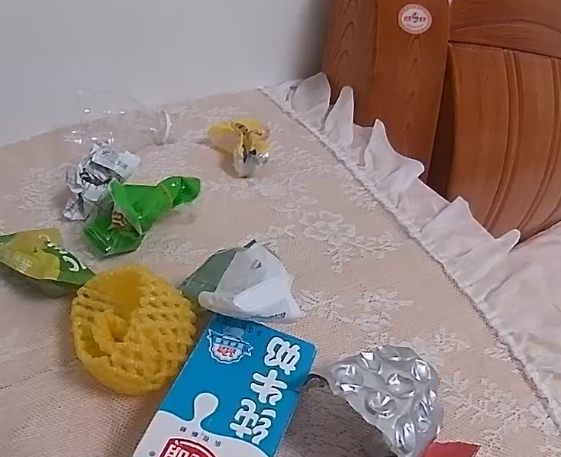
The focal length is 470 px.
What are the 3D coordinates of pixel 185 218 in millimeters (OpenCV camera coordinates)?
(-79, -9, 391)

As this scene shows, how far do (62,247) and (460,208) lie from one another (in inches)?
14.65

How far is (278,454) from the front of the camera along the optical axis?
24.9 cm

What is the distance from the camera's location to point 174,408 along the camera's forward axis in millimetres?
218

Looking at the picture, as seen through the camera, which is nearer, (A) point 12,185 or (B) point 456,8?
(A) point 12,185

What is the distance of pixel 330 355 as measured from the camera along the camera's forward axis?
0.31 meters

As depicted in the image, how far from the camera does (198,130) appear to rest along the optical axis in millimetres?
498

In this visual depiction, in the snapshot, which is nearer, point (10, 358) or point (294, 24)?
point (10, 358)

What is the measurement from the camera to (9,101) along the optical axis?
0.42 meters

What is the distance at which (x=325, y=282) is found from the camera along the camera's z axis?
359 millimetres

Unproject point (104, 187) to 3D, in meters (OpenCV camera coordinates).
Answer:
(-0.141, -0.037, 0.366)

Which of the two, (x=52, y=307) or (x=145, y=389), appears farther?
(x=52, y=307)

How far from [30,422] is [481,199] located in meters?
0.69

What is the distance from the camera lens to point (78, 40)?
426 mm

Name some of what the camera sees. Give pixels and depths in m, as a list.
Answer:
- milk carton (223, 416): 0.218 m

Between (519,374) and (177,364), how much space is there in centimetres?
26.2

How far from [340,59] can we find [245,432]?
46.9 cm

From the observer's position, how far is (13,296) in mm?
300
